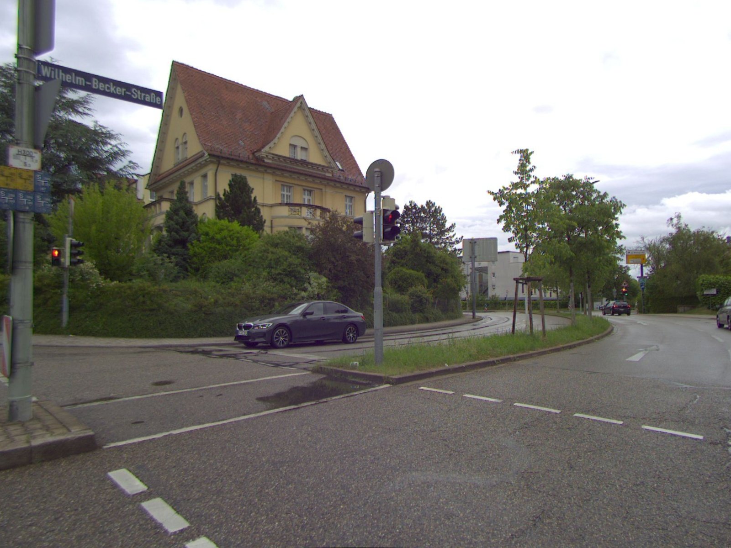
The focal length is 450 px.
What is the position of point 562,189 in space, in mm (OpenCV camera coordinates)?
(7217, -2979, 16584)

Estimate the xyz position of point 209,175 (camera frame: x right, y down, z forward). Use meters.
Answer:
(-10.06, -6.07, 28.79)

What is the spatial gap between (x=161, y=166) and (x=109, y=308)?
74.3 ft

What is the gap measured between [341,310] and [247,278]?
7197 millimetres

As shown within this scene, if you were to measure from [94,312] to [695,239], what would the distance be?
54.7 meters

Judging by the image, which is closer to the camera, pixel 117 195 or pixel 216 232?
pixel 117 195

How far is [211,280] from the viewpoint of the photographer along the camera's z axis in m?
20.5

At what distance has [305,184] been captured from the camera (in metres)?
34.7

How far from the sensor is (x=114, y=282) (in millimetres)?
15008

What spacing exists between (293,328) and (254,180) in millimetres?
19931

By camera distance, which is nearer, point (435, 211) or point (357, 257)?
point (357, 257)

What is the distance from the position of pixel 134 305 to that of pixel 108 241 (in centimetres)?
553

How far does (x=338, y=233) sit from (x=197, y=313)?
8482 millimetres

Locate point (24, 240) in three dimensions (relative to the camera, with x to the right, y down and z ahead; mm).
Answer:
(-3390, -316, 4437)

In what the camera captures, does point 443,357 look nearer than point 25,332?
No

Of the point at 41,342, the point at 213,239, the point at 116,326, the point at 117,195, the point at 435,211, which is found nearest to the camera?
the point at 41,342

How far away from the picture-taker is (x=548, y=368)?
808 centimetres

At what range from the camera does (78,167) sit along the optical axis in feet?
89.8

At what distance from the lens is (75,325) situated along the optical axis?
14.4 meters

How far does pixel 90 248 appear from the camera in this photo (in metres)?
18.5

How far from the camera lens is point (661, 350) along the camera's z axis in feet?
35.5

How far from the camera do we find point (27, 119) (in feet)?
14.5

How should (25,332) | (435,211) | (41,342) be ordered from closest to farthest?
(25,332) → (41,342) → (435,211)
